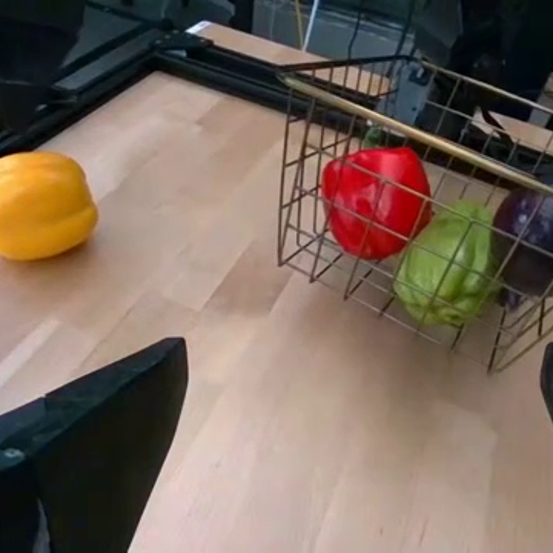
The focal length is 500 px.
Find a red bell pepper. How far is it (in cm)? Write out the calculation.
Position in the image: (378, 208)
Opposite edges: (365, 149), (391, 253)
Size in the image = √((391 − 365)² + (253 − 149)²) = 107 px
Physical size ≈ 7.3 cm
Depth = focal length × physical size ÷ size in the image = 500 × 7.3 ÷ 107 = 34.1 cm
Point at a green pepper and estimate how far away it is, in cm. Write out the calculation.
Position in the image: (443, 269)
Opposite edges: (419, 235), (489, 297)
Size in the image = √((489 − 419)² + (297 − 235)²) = 94 px
Physical size ≈ 6.4 cm
Depth = focal length × physical size ÷ size in the image = 500 × 6.4 ÷ 94 = 34.0 cm
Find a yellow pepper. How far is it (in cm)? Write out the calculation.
Position in the image: (37, 209)
Opposite edges: (20, 153), (50, 255)
Size in the image = √((50 − 20)² + (255 − 153)²) = 106 px
Physical size ≈ 7.7 cm
Depth = focal length × physical size ÷ size in the image = 500 × 7.7 ÷ 106 = 36.3 cm
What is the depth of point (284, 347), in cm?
36.3
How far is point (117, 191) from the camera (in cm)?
45.2
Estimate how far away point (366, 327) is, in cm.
38.7
